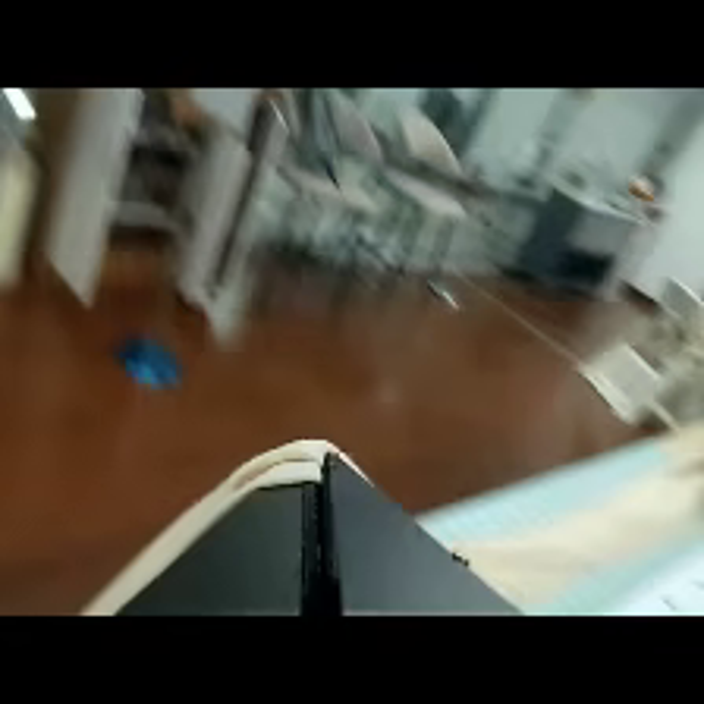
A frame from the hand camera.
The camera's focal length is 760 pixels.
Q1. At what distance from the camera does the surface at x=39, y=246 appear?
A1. 2743 mm.

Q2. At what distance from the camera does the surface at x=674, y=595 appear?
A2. 1381 mm.

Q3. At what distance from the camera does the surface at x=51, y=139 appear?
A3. 2542 mm.

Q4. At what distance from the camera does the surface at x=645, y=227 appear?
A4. 5417 mm.

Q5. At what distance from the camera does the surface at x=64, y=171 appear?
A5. 2592 mm.

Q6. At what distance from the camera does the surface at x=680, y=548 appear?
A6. 1555 mm.

